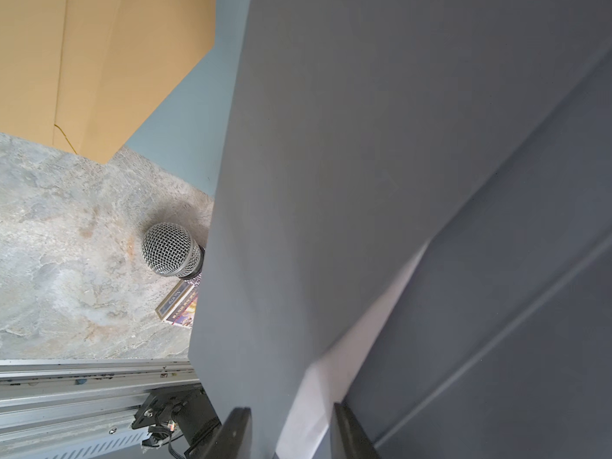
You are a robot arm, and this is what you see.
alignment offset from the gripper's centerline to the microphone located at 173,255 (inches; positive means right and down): -4.4, 1.4
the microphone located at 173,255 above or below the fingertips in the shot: above
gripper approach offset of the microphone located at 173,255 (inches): 7.1
